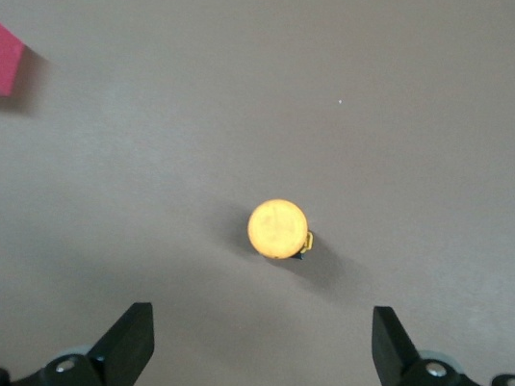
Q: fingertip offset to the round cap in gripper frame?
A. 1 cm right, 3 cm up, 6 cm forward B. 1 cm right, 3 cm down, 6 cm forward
A
